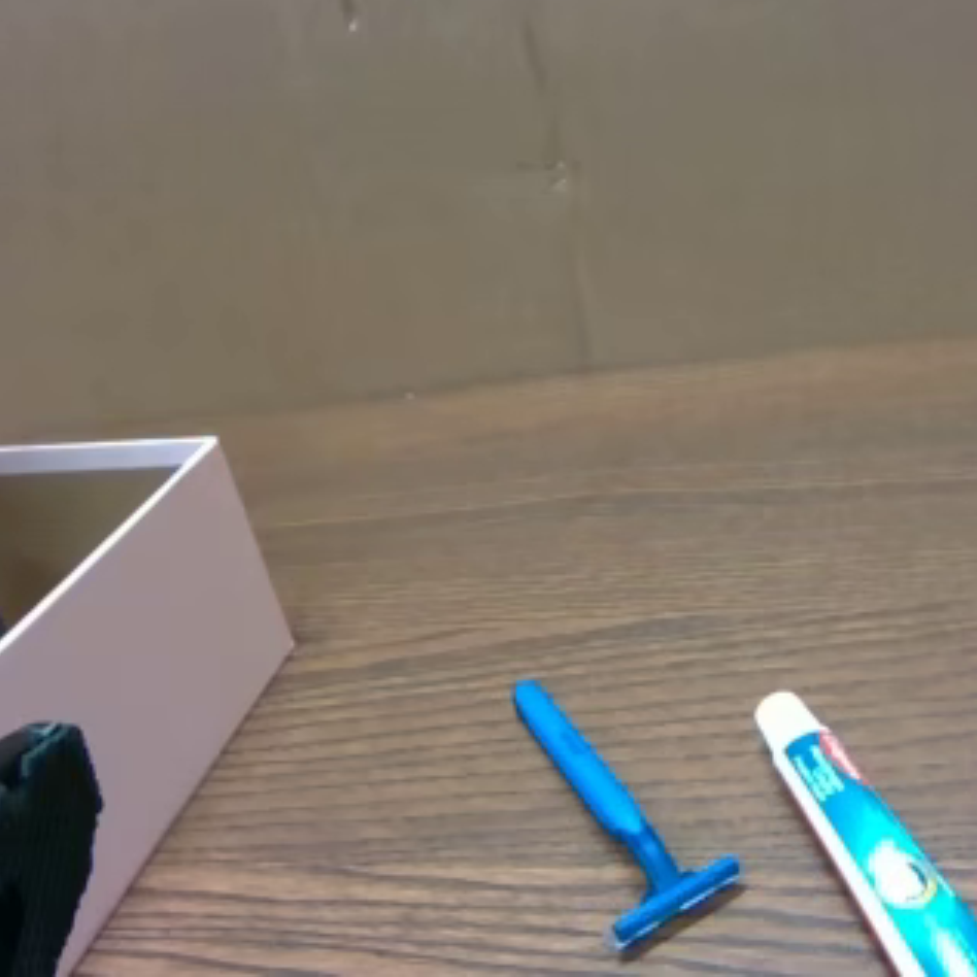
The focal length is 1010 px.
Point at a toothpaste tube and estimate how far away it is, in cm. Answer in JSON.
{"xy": [925, 929], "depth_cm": 25.0}
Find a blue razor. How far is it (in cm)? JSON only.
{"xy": [678, 888], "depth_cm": 28.2}
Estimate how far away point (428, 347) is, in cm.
65.1
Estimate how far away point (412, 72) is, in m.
0.573
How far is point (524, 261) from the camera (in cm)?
61.6
